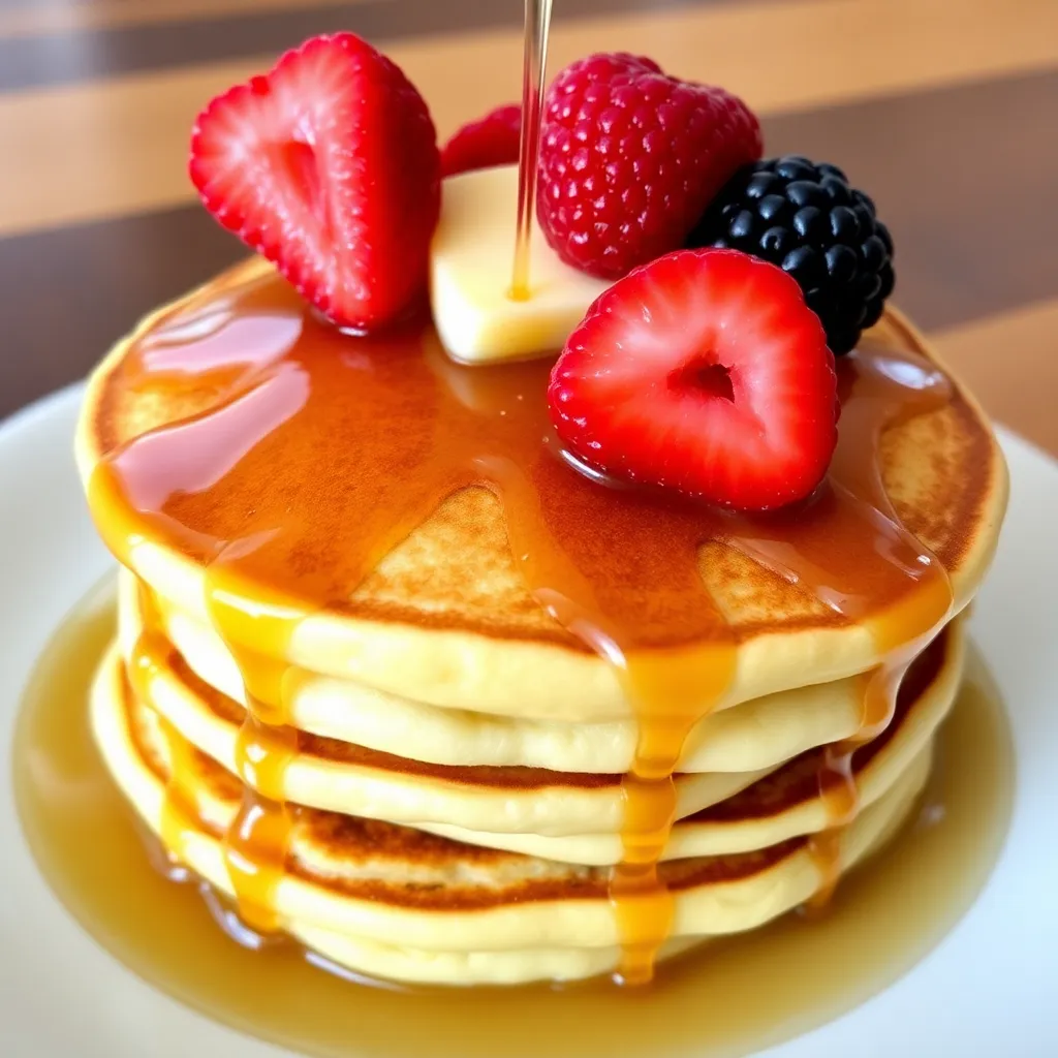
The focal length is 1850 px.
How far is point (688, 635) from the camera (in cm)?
18.9
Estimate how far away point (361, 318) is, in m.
0.223
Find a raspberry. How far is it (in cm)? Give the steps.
Position in the image: (633, 159)
Endpoints: (549, 244), (706, 87)
Apparent span = sqrt((706 - 549)^2 + (244 - 87)^2) = 222 px
Real span ≈ 2.6 cm
Distance from the camera = focal length * real span / apparent span = 1850 * 2.6 / 222 = 21.7 cm
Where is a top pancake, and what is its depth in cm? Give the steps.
Position in the image: (484, 597)
Endpoints: (90, 501), (972, 584)
Apparent span = sqrt((972 - 90)^2 + (584 - 501)^2) = 886 px
Real span ≈ 9.3 cm
Distance from the camera = focal length * real span / apparent span = 1850 * 9.3 / 886 = 19.4 cm
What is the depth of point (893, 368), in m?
0.231
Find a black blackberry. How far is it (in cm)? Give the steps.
Position in the image: (808, 239)
Endpoints: (735, 176), (884, 301)
Apparent span = sqrt((884 - 735)^2 + (301 - 176)^2) = 194 px
Real span ≈ 2.2 cm
Distance from the camera = focal length * real span / apparent span = 1850 * 2.2 / 194 = 21.0 cm
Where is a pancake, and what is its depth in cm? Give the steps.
Position in the image: (464, 539)
Endpoints: (83, 464), (959, 603)
Apparent span = sqrt((959 - 83)^2 + (603 - 464)^2) = 887 px
Real span ≈ 9.5 cm
Distance from the camera = focal length * real span / apparent span = 1850 * 9.5 / 887 = 19.8 cm
